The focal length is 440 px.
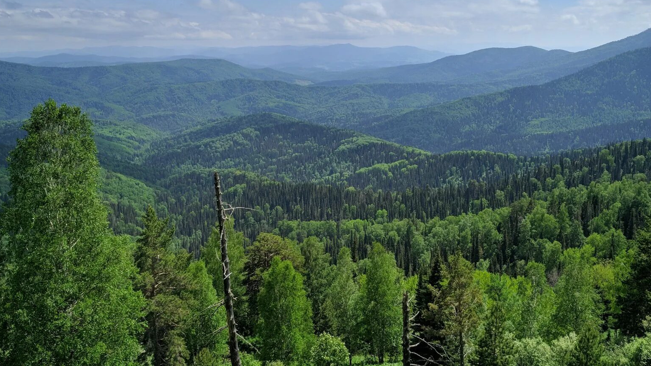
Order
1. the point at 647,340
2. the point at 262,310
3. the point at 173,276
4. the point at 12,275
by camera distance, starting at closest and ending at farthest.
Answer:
1. the point at 12,275
2. the point at 647,340
3. the point at 173,276
4. the point at 262,310

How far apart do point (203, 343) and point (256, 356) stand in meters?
11.6

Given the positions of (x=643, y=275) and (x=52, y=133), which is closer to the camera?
(x=52, y=133)

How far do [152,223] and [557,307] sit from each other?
4590cm

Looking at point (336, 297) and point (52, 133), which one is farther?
point (336, 297)

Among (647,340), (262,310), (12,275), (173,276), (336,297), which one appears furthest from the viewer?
(336,297)

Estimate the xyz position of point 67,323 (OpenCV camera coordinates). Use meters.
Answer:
(-10.73, 5.82, 18.63)

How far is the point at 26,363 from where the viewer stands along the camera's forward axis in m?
18.6

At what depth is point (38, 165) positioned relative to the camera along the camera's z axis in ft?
64.5

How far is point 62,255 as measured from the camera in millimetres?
19263

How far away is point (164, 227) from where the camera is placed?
132ft

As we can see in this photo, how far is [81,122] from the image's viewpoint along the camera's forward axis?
21.2m

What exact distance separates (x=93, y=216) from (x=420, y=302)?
3257 cm

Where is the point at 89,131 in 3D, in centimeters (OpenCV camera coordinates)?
(-1175, -255, 2195)

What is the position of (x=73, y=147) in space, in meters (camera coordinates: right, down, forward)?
(-11.65, -1.65, 20.42)

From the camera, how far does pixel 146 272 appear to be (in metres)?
35.3

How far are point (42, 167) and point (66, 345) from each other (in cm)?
779

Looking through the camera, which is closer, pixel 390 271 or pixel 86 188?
pixel 86 188

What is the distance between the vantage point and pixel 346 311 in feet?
195

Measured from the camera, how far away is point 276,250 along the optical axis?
2513 inches

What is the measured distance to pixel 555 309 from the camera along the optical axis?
5286cm

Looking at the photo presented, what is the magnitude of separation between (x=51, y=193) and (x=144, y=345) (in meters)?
24.7

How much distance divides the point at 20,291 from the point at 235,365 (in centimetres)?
977
